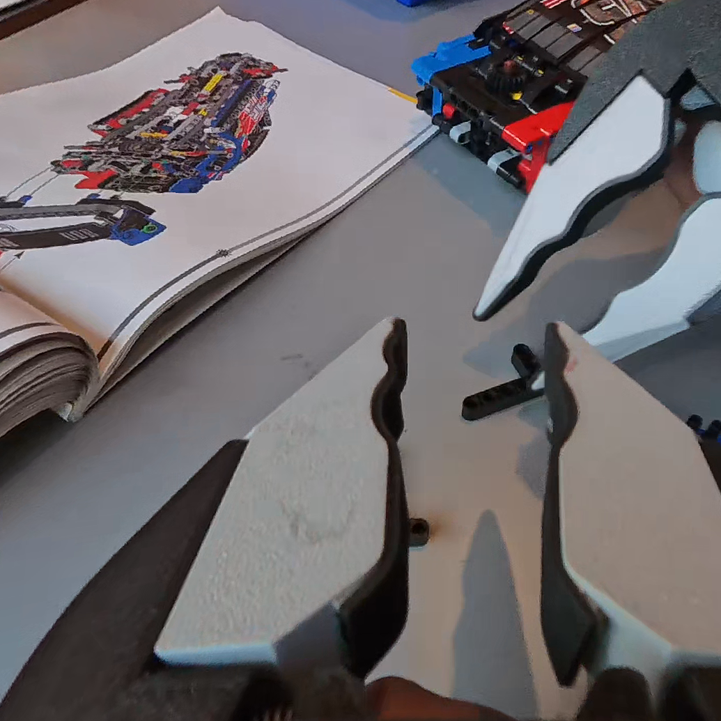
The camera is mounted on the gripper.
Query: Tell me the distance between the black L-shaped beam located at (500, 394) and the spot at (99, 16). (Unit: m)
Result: about 0.40 meters
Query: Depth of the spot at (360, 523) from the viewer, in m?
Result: about 0.08 meters
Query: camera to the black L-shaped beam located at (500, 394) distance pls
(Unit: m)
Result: about 0.23 meters
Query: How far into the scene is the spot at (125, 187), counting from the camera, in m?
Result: about 0.30 meters
